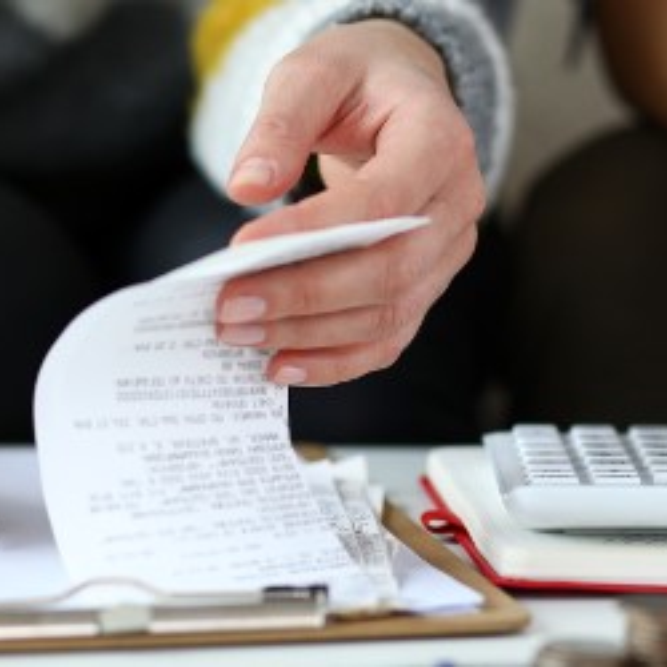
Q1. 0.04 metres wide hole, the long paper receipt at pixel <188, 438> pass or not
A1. nope

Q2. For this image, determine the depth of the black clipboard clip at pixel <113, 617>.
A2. approx. 0.865 metres

